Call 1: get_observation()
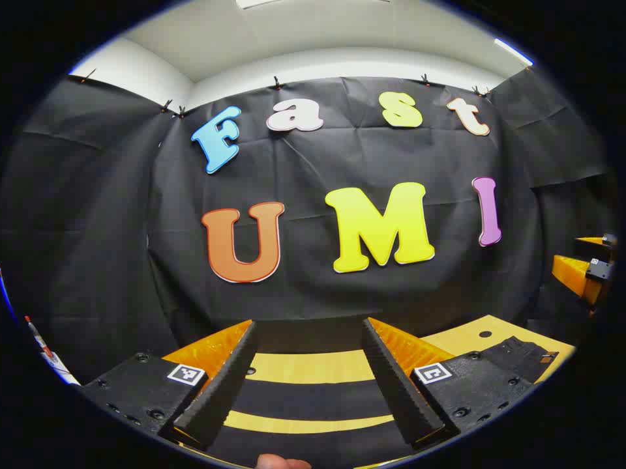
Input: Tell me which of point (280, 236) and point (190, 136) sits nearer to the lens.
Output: point (280, 236)
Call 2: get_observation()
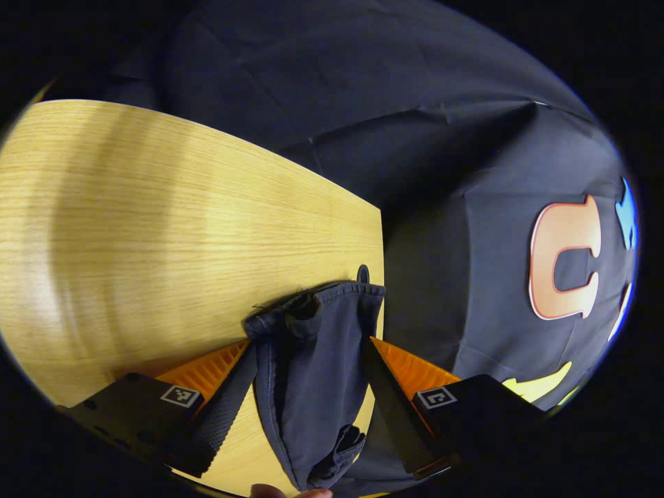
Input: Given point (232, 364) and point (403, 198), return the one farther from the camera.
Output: point (403, 198)
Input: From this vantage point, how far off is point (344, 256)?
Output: 28.8 cm
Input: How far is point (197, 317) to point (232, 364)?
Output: 3.9 cm
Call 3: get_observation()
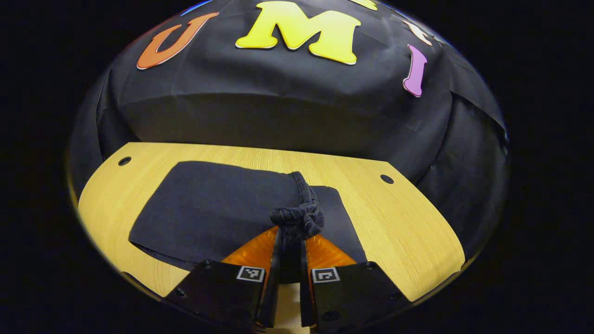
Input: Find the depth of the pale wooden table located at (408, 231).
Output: 24.0 cm
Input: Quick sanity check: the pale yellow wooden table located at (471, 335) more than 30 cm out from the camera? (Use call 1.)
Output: yes
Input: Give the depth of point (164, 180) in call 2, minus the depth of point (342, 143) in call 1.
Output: -56.4 cm
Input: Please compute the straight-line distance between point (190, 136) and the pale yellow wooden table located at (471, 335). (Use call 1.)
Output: 147.1 cm
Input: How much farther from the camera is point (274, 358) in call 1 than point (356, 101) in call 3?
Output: 21.6 cm
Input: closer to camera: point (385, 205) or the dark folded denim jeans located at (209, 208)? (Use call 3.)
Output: the dark folded denim jeans located at (209, 208)
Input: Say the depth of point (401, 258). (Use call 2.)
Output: 43.8 cm
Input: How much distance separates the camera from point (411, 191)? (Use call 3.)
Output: 38.7 cm
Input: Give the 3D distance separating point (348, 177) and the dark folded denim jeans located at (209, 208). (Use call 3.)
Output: 34.9 cm
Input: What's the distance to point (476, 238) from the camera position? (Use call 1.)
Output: 55.5 cm
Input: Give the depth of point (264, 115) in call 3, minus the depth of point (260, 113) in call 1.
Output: -36.3 cm
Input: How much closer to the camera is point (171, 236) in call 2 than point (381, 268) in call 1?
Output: 50.5 cm
